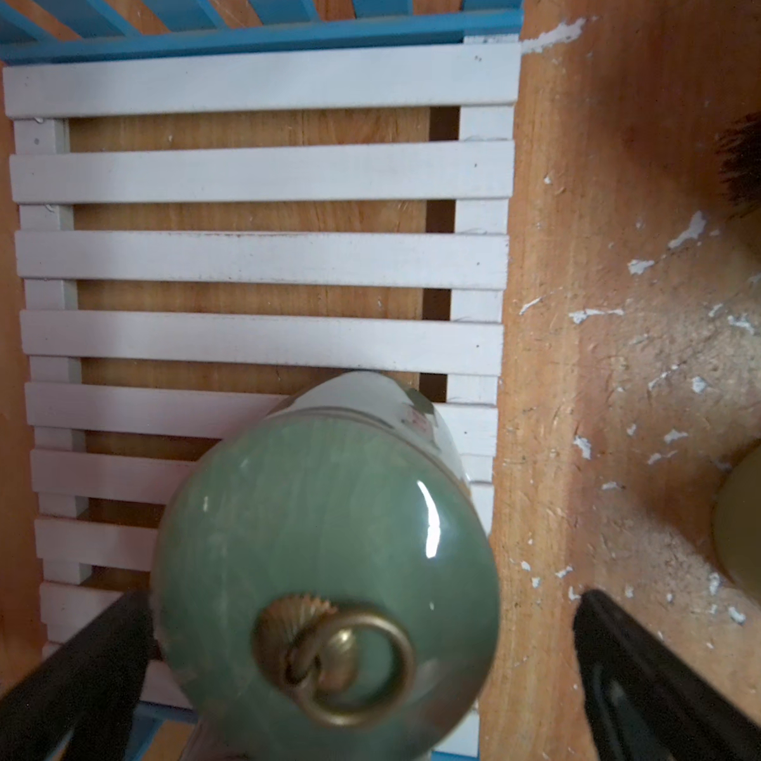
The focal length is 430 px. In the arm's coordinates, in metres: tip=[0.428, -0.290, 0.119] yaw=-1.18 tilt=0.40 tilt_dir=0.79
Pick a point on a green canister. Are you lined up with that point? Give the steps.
Green canister: pixel (326, 574)
Going straight down, the gripper lands at: (357, 609)
Offset right in the picture ≈ -0.003 m
Offset up in the picture ≈ 0.015 m
Picture right, in the arm's axes = (cos(yaw), sin(yaw)) = (cos(-1.18), sin(-1.18)) = (0.381, -0.925)
Picture up, in the arm's axes = (-sin(yaw), cos(yaw)) = (0.925, 0.381)
Move = offset right × picture right + offset up × picture up = -0.003 × (0.381, -0.925) + 0.015 × (0.925, 0.381) = (0.013, 0.008) m
Target = tip + move = (0.428, -0.290) + (0.013, 0.008) = (0.441, -0.282) m
Distance to move = √(0.013² + 0.008²) = 0.015 m
Lined up (within 0.02 m)? 0.015 < 0.02, so yes
